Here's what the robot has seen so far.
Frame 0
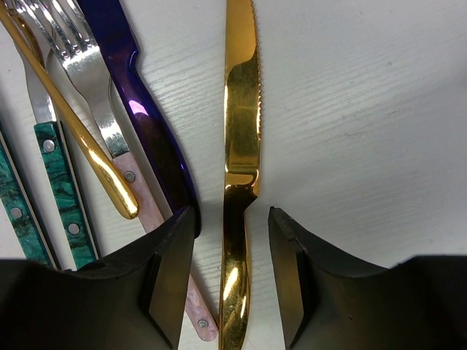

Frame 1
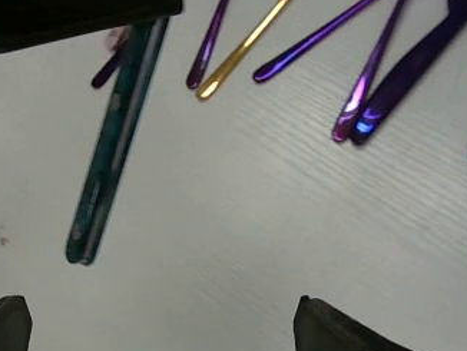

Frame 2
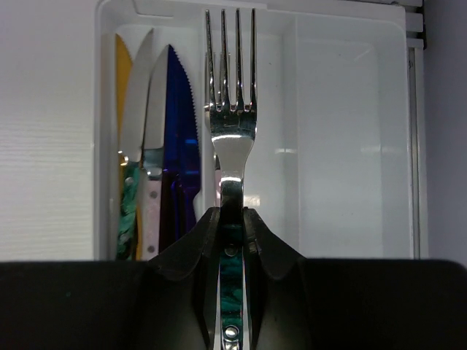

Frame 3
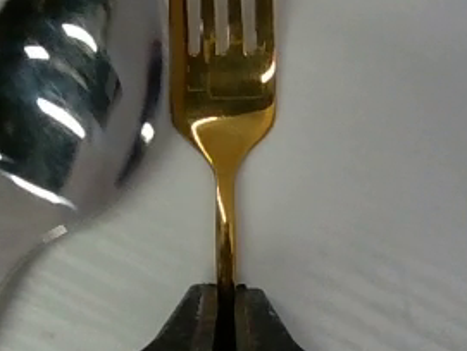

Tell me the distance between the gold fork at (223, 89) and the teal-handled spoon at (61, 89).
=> As the crow flies, the gold fork at (223, 89) to the teal-handled spoon at (61, 89) is 3.7 cm.
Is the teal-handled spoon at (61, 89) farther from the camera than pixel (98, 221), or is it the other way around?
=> Of the pair the teal-handled spoon at (61, 89) and pixel (98, 221), the one farther out is pixel (98, 221).
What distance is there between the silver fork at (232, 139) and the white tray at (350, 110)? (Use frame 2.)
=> The 3D distance between the silver fork at (232, 139) and the white tray at (350, 110) comes to 19.2 cm.
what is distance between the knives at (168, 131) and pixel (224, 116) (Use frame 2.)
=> Between the knives at (168, 131) and pixel (224, 116), the distance is 12.1 cm.
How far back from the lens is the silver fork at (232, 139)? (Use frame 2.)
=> From the lens, the silver fork at (232, 139) is about 14.1 cm away.
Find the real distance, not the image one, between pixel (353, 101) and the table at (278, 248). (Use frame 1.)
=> The estimated distance from the table at (278, 248) to pixel (353, 101) is 10.2 cm.
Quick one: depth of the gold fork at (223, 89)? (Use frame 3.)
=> The depth of the gold fork at (223, 89) is 14.8 cm.
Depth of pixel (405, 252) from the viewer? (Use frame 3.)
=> Measured from the camera, pixel (405, 252) is 14.9 cm away.
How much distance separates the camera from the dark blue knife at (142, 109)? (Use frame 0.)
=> From the lens, the dark blue knife at (142, 109) is about 14.7 cm away.
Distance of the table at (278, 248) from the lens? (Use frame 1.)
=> Relative to the camera, the table at (278, 248) sits at a depth of 35.4 cm.
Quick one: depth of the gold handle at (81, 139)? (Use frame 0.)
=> The camera is separated from the gold handle at (81, 139) by 14.5 cm.
